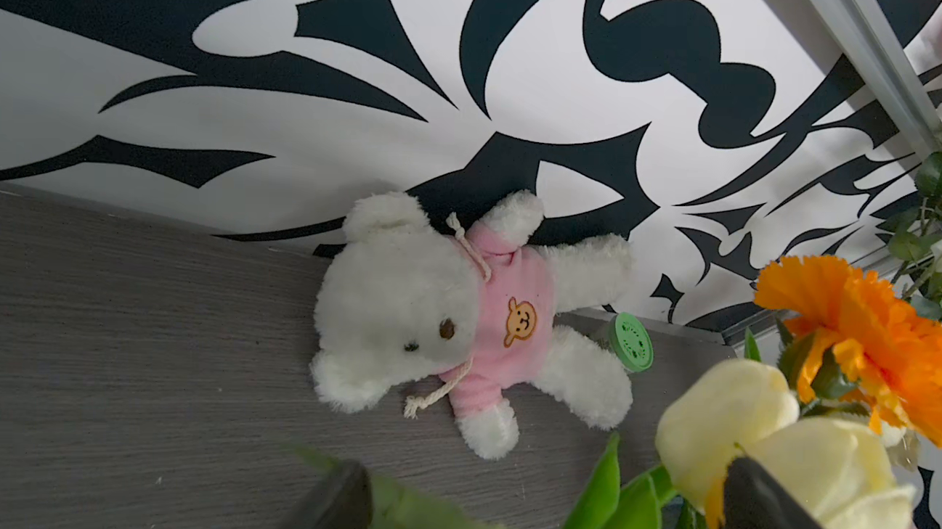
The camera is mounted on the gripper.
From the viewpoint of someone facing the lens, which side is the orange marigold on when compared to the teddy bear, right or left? left
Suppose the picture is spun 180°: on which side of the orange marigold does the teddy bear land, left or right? right
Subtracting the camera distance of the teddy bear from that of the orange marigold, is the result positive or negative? negative
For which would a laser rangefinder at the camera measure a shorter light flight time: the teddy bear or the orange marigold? the orange marigold
